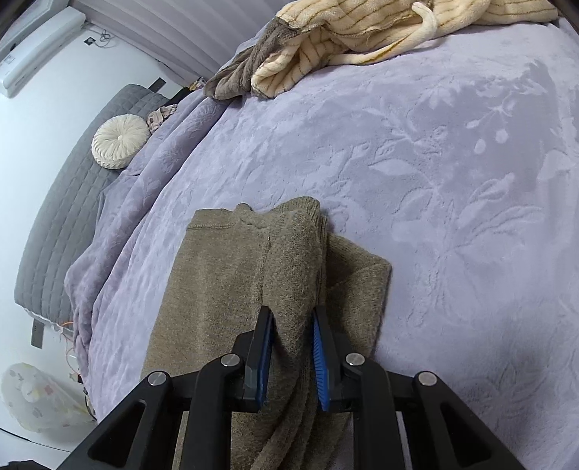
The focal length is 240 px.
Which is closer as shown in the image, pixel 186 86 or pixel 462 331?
pixel 462 331

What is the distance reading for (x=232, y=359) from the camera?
7.6cm

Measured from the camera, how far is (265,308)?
4.56 inches

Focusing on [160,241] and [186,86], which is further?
[186,86]

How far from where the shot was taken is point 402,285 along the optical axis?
0.395 feet

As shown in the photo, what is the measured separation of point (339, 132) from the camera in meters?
0.193

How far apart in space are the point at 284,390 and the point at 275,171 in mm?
190

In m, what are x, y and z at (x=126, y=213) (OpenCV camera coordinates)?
(-0.436, -0.066, 0.542)

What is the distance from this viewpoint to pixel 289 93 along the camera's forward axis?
0.310 m

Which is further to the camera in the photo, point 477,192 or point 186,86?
point 186,86

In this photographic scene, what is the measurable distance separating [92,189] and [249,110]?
120.6 centimetres

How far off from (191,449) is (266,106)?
0.405 meters

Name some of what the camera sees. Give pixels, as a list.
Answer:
- sweater [226, 296]
- striped garments [375, 33]

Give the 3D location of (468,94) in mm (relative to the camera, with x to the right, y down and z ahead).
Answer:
(142, -117, 128)

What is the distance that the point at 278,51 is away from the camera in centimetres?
27.8

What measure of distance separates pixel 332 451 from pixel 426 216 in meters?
0.149

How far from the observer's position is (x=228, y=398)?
2.47 inches

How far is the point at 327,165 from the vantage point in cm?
19.0
